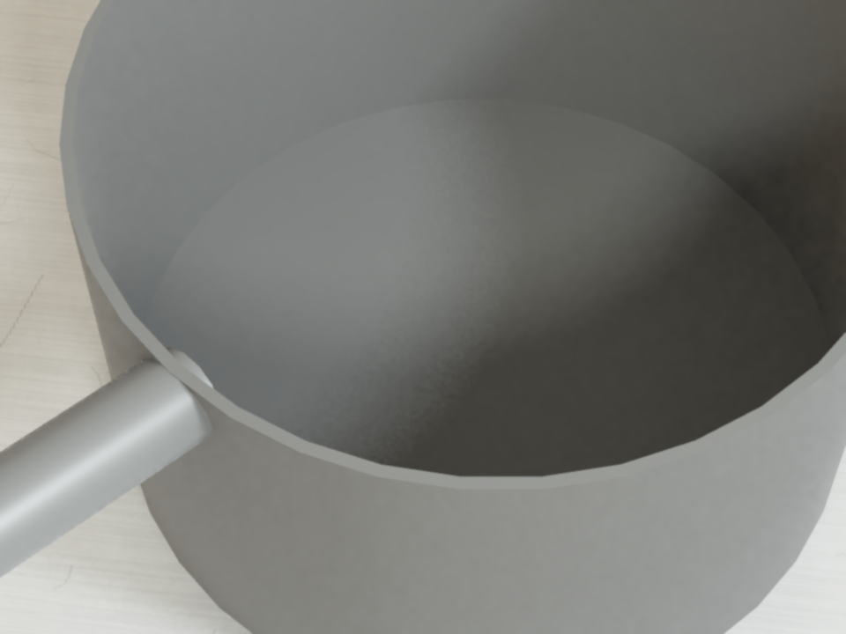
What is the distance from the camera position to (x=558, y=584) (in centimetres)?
54.2

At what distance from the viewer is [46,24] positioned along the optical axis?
72.3cm

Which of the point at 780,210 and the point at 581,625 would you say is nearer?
the point at 581,625

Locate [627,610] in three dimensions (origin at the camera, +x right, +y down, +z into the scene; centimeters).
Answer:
(4.8, 6.9, 56.4)

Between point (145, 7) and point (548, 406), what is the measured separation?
151mm

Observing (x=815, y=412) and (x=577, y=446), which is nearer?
(x=815, y=412)

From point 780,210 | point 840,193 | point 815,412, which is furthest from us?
point 780,210

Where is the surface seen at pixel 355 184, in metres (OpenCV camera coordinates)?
(-0.019, -0.038, 0.685)

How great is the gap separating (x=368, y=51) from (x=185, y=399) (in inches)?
7.39

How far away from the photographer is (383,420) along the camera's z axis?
2.104 ft

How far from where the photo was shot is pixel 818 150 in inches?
24.88

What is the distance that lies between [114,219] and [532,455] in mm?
126

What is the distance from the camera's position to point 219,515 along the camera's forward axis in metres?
0.563

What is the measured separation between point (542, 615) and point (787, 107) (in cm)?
16.4

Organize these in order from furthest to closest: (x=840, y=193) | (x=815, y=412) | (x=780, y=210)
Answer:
(x=780, y=210), (x=840, y=193), (x=815, y=412)

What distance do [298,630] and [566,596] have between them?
76 millimetres

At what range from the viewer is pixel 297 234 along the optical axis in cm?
67.5

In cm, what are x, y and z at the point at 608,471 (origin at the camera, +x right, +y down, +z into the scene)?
(3.9, 3.2, 50.4)

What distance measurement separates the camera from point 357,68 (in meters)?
0.680

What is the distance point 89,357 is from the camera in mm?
657

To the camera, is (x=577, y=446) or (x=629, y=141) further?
(x=629, y=141)

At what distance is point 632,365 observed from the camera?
651mm
